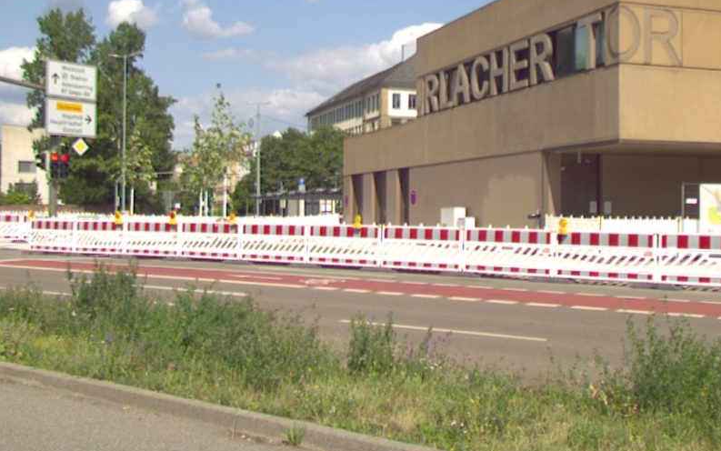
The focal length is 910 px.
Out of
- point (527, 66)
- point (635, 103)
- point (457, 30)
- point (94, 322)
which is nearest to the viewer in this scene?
point (94, 322)

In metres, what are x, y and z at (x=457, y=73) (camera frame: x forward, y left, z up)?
(30.12, -3.25, 4.96)

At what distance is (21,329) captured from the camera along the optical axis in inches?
310

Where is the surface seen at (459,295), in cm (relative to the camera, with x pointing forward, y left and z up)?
(1528, -166, -115)

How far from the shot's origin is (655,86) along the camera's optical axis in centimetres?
2174

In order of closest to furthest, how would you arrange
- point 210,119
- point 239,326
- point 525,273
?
point 239,326, point 525,273, point 210,119

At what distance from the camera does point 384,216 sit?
124 ft

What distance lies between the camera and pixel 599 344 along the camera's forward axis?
33.2 feet

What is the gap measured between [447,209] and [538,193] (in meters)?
6.21

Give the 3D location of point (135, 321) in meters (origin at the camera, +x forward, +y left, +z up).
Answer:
(8.73, 2.16, -0.89)

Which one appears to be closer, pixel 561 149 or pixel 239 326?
pixel 239 326

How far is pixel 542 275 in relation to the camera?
18858mm

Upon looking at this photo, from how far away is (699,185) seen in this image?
26.5 meters

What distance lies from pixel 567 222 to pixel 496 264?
240 centimetres

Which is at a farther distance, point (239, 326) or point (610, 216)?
point (610, 216)

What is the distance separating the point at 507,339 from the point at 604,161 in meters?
16.1

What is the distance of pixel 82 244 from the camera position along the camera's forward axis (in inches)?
1220

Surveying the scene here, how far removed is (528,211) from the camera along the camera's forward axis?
1008 inches

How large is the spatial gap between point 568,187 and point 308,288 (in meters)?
11.1

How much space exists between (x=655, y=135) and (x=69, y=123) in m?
18.4

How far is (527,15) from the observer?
83.9 feet

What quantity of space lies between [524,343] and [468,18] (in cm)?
2047

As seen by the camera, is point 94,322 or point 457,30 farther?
point 457,30
